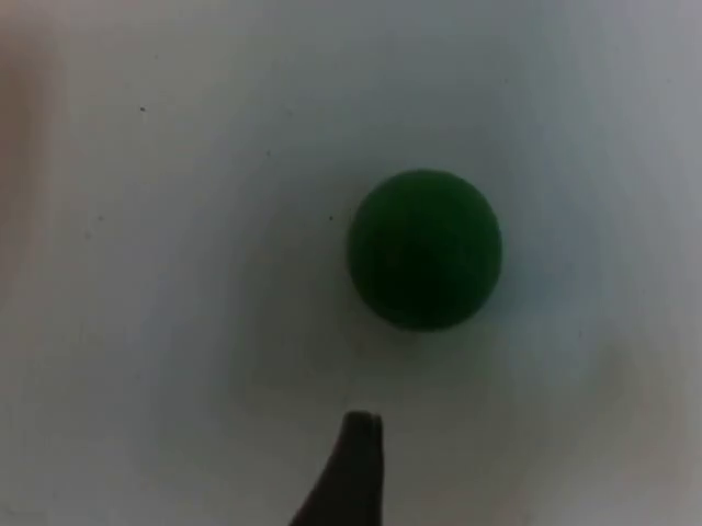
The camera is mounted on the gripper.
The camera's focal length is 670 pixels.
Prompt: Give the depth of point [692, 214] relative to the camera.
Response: 202 mm, roughly.

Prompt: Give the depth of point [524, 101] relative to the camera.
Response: 211 mm, roughly.

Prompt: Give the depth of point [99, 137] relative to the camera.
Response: 225 mm, roughly.

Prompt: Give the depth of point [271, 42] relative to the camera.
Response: 221 mm, roughly.

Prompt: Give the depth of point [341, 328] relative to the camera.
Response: 209 mm, roughly.

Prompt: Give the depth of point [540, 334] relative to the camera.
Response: 203 mm, roughly.

